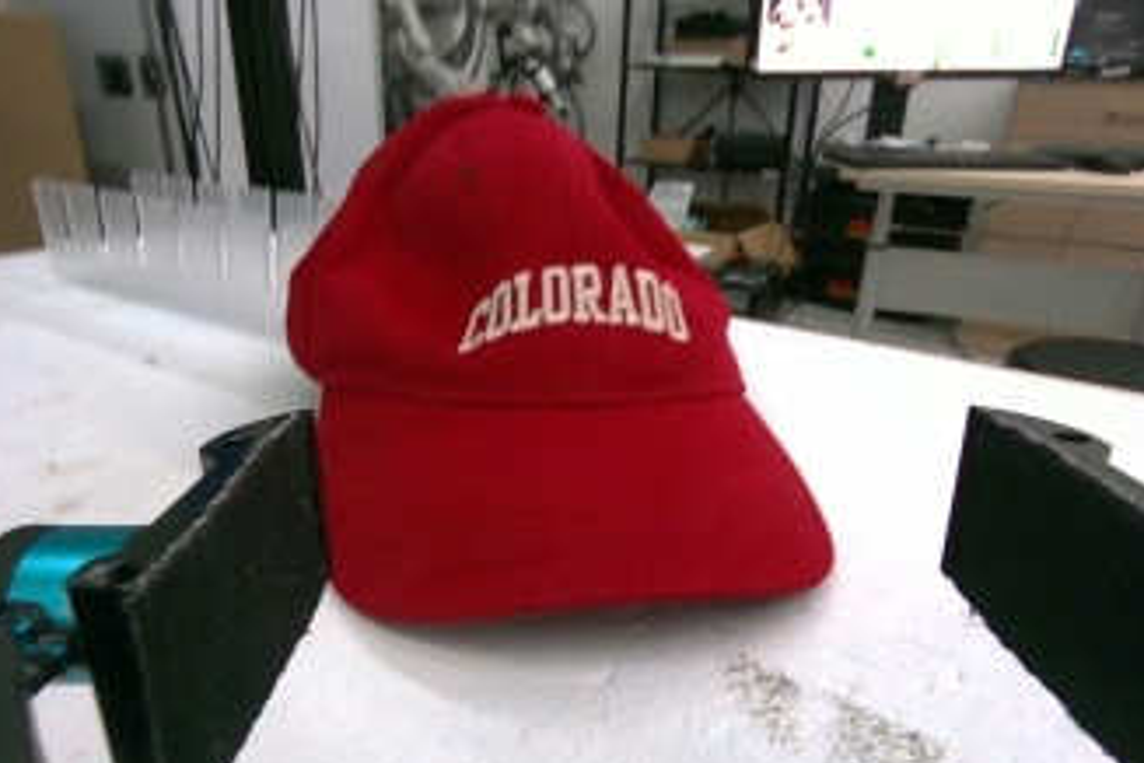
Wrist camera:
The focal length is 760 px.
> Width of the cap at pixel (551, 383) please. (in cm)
14.6 cm
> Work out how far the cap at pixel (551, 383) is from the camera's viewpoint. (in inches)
9.2 in
